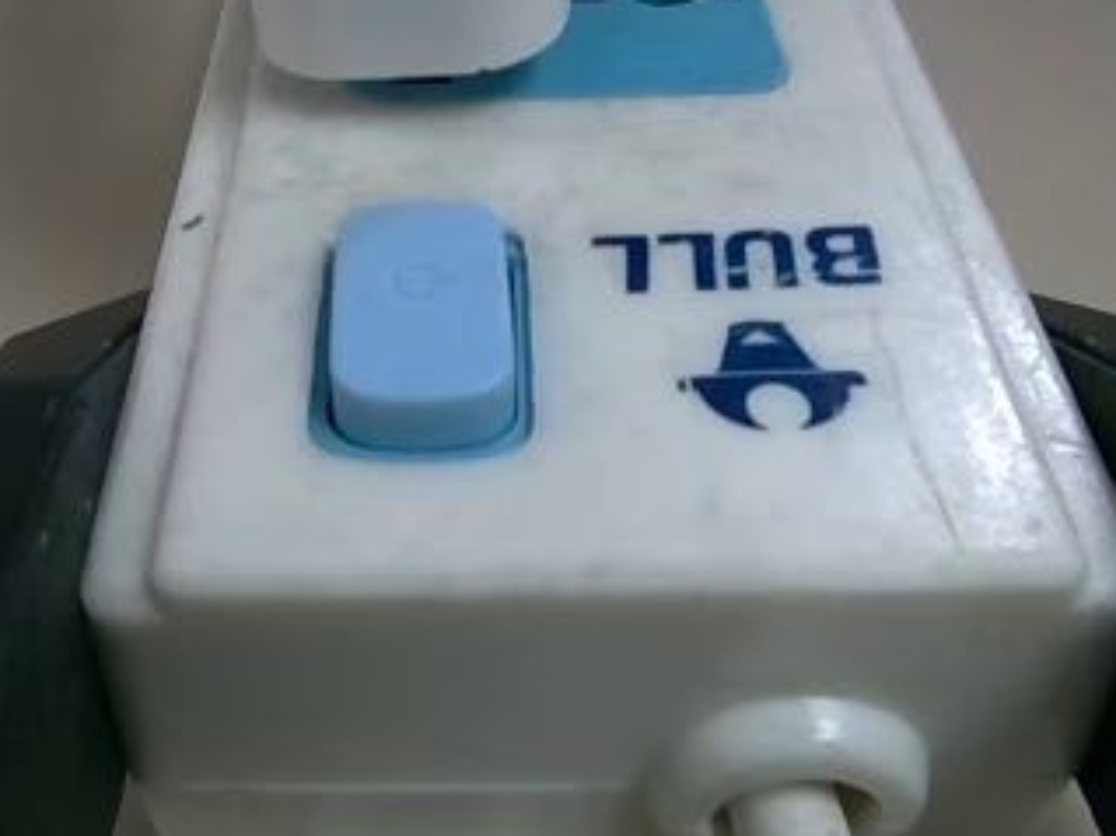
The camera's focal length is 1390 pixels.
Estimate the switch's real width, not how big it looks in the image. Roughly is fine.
11mm.
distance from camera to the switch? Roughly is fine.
79mm.
